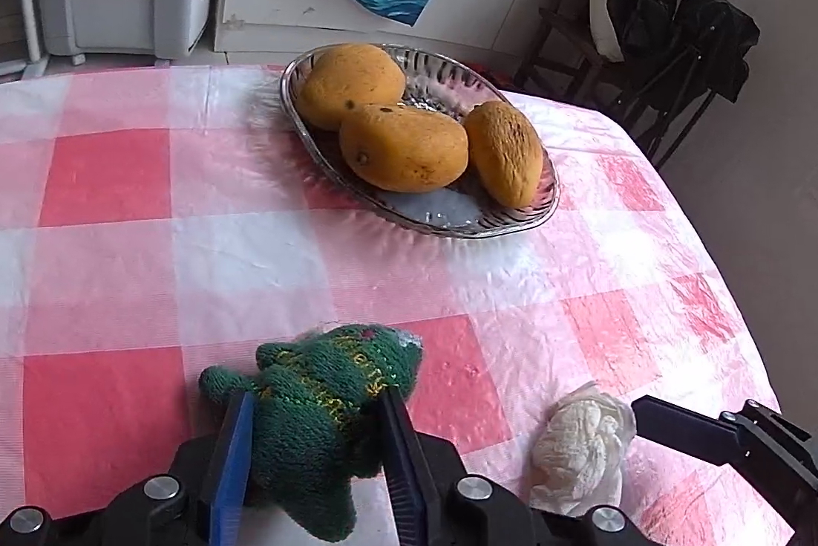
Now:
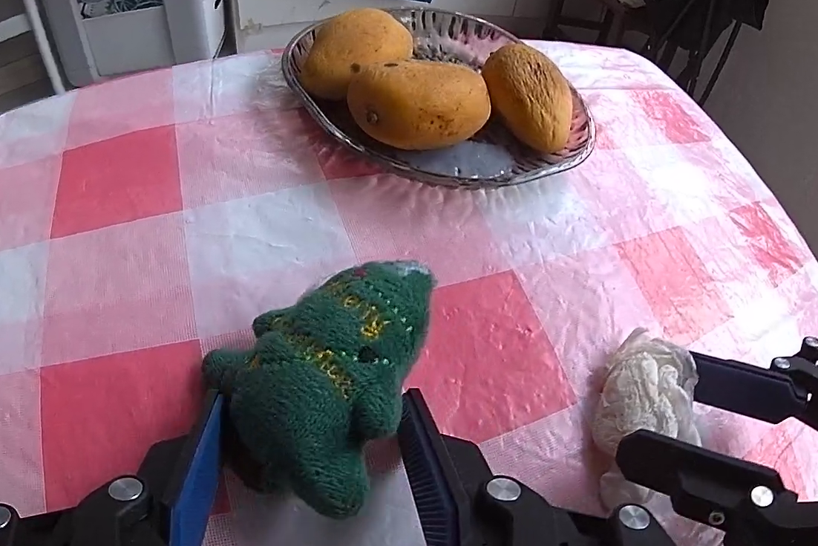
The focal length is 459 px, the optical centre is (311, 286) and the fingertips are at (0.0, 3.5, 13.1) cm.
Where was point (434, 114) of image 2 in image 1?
[419, 164]
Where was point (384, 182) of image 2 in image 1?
[361, 218]
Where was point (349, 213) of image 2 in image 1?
[327, 244]
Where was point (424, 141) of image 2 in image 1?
[405, 186]
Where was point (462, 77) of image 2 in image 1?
[448, 131]
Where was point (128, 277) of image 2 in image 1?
[115, 277]
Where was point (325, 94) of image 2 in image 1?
[317, 123]
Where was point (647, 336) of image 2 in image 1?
[597, 388]
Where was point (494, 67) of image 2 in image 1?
[477, 121]
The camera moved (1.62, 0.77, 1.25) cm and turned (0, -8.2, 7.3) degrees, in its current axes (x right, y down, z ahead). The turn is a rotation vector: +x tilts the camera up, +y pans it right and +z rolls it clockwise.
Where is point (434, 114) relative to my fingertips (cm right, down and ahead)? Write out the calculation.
Same point in image 1: (419, 164)
Lens distortion: too large to triangulate
Depth ≈ 16.2 cm
Right of the camera ≈ 4.7 cm
Down from the camera ≈ -6.6 cm
From the fingertips = (right, down, depth) - fingertips = (4.7, -6.6, 16.2) - (0.0, 3.5, 13.1) = (4.7, -10.1, 3.1) cm
Between the fingers? no
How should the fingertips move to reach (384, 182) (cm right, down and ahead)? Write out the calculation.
Same point in image 1: (361, 218)
Lens distortion: small
Corrected for the turn = (361, 218) rotated by (0, 8.2, -7.3) degrees = (419, 206)
Parallax in x = 419 - 384 = 35 px
Pixels from centre = 419 - 311 = 108 px
Depth = (focal length × move right - pixels from centre × move ahead) / parallax = (459 × 1.62 - 108 × 1.25) / 35 = (743.58 - 135) / 35 = 608.58 / 35 = 17.4 cm
Right of the camera ≈ 2.8 cm
Down from the camera ≈ -4.1 cm
From the fingertips = (right, down, depth) - fingertips = (2.8, -4.1, 17.4) - (0.0, 3.5, 13.1) = (2.8, -7.6, 4.3) cm
Between the fingers? no
